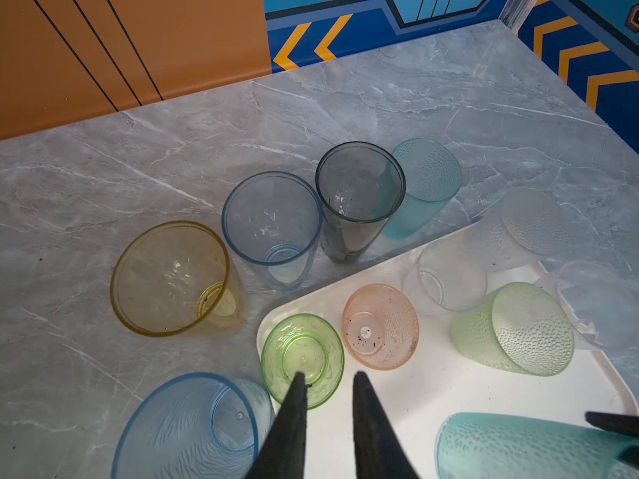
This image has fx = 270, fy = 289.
Pixel (24,391) appears at a camera distance of 298 mm.
The small green tumbler at (302,356) is at a depth of 310 mm.
The direct distance between pixel (625,74) and the small green tumbler at (302,356) works out to 758 mm.
Taking depth into account, pixel (407,357) and pixel (24,391) are 394 mm apart.
A string stretched from pixel (166,102) to pixel (209,32) would measure 126 mm.
From where the picture was taken, pixel (166,102) is about 458 mm away.
Measured point to point, pixel (106,238) and pixel (298,376) are 383 mm apart.
